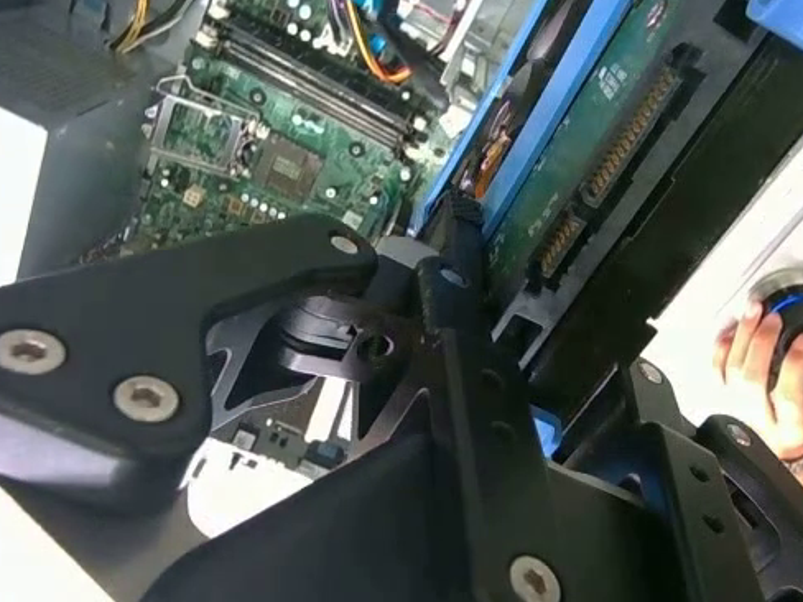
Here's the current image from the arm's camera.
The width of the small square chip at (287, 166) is 4.2 centimeters.
